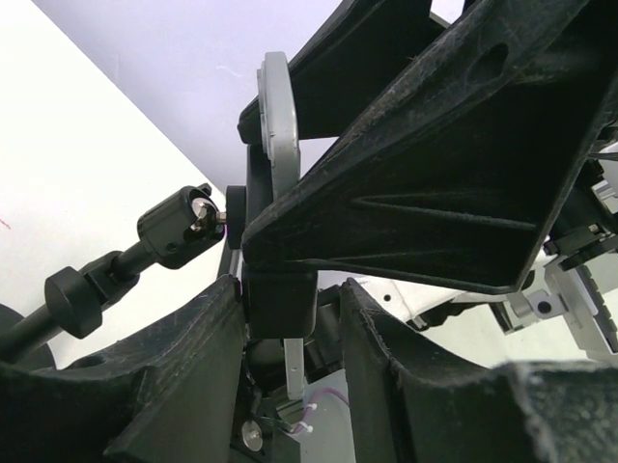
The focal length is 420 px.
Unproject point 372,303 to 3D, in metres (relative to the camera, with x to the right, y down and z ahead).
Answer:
(0.017, 0.019, 0.112)

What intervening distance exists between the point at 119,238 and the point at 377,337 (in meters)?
0.383

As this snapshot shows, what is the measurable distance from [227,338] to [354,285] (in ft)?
0.139

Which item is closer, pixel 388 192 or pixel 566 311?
pixel 388 192

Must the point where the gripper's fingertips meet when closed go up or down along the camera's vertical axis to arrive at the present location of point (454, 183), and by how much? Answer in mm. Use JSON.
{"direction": "up", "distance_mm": 31}

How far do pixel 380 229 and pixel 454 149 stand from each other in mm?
29

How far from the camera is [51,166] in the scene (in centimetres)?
38.7

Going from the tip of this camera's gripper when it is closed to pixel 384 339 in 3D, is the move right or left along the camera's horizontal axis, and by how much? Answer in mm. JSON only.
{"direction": "right", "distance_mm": 22}

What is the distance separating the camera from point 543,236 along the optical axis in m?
0.109

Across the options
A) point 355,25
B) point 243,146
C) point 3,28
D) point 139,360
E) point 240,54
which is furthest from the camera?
point 243,146

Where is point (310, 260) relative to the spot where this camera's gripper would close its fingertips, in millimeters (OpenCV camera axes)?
(7, -9, -24)

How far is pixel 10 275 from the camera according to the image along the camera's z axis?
0.978 ft

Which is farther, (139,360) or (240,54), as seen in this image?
(240,54)

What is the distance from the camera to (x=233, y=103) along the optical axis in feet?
2.028

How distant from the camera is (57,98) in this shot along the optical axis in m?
0.441

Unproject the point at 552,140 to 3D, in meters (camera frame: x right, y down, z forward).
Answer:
(0.057, -0.021, 0.097)

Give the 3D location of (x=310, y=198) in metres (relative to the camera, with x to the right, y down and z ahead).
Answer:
(0.000, -0.009, 0.112)

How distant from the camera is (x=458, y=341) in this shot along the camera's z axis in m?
2.542

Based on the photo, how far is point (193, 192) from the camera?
0.172m

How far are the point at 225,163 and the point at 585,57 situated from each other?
61.7 cm

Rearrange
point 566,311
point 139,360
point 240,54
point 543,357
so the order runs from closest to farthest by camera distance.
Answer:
point 139,360 < point 240,54 < point 566,311 < point 543,357

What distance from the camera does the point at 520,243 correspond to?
0.112m

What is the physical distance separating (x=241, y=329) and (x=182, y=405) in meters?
0.059

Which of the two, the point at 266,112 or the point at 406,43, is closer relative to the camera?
the point at 266,112

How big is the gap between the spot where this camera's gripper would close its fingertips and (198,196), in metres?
0.057

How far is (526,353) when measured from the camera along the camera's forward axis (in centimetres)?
239.5

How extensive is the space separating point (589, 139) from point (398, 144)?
4.1 cm
